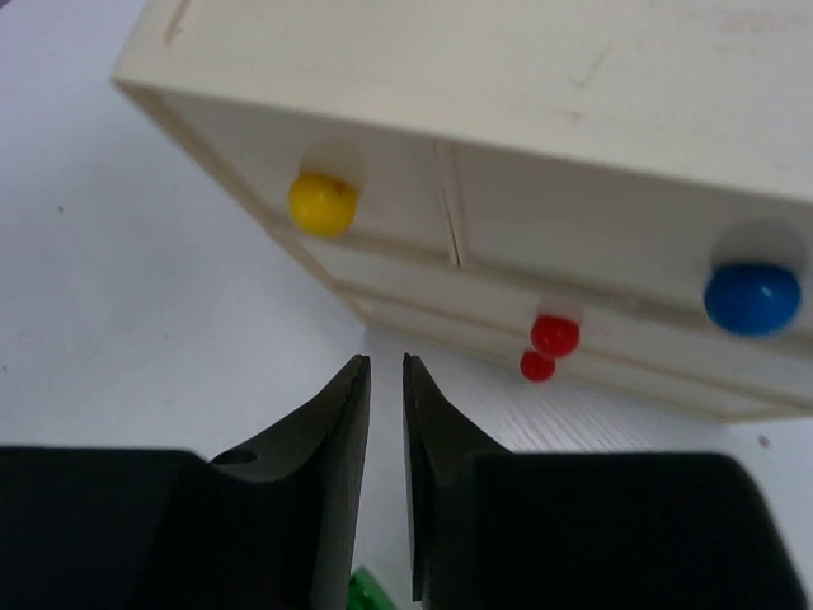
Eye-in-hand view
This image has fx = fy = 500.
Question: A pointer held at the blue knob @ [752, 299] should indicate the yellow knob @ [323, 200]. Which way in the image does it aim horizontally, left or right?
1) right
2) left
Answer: 2)

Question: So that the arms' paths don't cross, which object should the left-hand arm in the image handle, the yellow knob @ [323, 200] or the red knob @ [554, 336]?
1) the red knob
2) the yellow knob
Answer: 2)

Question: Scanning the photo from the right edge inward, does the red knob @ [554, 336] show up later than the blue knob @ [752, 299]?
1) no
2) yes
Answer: 2)

